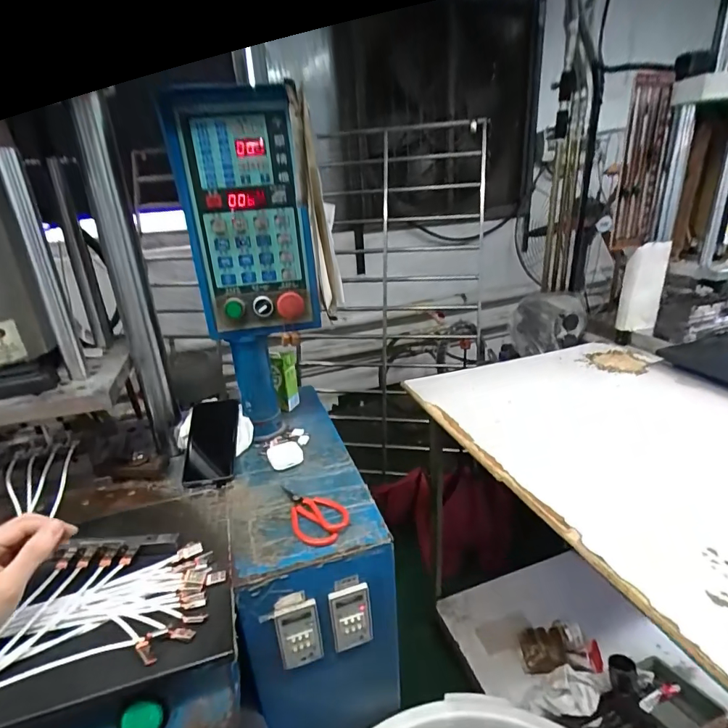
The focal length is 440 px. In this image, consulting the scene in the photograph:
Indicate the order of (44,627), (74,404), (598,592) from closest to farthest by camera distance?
(44,627) < (74,404) < (598,592)

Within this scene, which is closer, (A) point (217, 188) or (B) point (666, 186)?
(A) point (217, 188)

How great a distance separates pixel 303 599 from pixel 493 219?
8.358ft

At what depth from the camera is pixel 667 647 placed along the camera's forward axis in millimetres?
1081

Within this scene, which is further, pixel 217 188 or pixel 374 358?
pixel 374 358

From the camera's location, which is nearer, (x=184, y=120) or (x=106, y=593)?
(x=106, y=593)

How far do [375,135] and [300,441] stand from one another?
5.601 ft

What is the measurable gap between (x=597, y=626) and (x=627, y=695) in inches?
7.11

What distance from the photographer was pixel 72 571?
20.09 inches

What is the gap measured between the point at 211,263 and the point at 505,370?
0.78m

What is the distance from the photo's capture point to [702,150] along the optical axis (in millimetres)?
1018

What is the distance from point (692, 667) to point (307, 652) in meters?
1.06

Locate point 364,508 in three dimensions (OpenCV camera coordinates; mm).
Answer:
(0, 193, 583)

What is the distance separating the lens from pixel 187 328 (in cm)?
223.2

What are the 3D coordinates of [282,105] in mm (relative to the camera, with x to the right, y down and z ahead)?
(-105, -331, 561)

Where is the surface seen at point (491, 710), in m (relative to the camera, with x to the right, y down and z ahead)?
(0.186, 0.505, 0.638)

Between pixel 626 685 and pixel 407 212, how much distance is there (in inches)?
74.53

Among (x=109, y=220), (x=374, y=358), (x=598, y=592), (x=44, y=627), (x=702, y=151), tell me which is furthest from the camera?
(x=374, y=358)

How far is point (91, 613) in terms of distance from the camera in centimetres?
44.6

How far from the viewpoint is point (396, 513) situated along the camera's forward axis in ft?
5.52

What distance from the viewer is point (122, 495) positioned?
648mm

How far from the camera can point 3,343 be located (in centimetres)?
56.7

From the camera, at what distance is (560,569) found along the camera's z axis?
1244 mm
